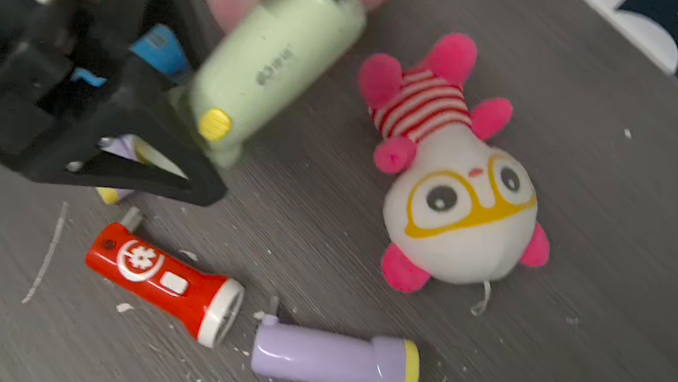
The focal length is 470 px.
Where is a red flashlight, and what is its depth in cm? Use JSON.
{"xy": [199, 297], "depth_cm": 33.3}
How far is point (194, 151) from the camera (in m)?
0.198
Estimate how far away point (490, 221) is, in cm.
34.2
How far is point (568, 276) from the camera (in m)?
0.426
